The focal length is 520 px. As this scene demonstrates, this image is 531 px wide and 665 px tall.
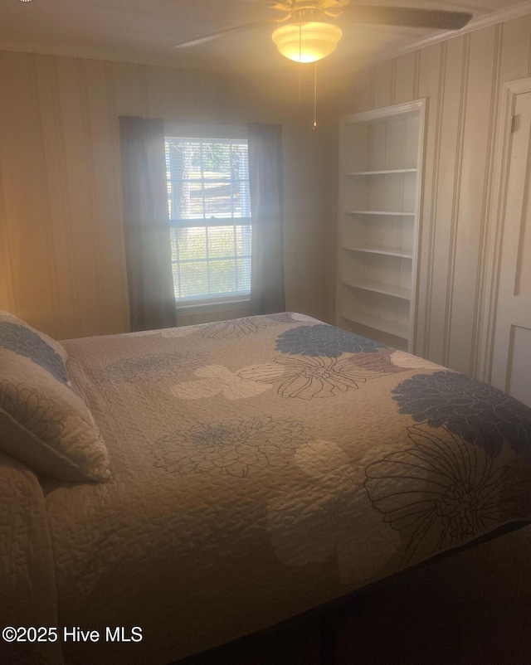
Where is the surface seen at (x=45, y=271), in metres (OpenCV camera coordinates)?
(-1.54, -0.43, 3.62)

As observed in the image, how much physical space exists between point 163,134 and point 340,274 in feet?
5.94

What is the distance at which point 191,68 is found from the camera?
380 cm

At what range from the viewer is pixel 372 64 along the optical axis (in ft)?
12.6

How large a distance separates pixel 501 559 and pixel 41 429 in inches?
71.3

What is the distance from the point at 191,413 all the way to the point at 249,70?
312 cm

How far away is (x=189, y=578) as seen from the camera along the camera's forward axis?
124 centimetres

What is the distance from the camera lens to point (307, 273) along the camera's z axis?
4.59 m

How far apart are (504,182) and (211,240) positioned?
84.9 inches

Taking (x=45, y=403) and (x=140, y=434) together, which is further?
(x=140, y=434)

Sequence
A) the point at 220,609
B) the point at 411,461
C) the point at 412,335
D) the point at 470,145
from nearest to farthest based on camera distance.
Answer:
the point at 220,609, the point at 411,461, the point at 470,145, the point at 412,335

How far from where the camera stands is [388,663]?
162 centimetres

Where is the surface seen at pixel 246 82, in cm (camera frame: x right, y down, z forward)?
(-14, -193, 400)

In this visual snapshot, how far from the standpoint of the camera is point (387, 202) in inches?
163

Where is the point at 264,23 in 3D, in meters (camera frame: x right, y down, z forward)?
(-0.01, -1.30, 2.19)

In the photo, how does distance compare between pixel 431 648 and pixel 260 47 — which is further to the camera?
pixel 260 47

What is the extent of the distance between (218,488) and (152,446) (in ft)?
0.99

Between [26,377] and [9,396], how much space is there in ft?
0.44

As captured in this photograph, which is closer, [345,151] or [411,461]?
[411,461]

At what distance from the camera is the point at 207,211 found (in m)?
4.10

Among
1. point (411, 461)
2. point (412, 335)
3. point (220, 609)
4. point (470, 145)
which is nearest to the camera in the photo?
point (220, 609)

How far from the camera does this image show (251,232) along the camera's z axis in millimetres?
4195

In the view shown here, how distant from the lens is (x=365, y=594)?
1.49 meters
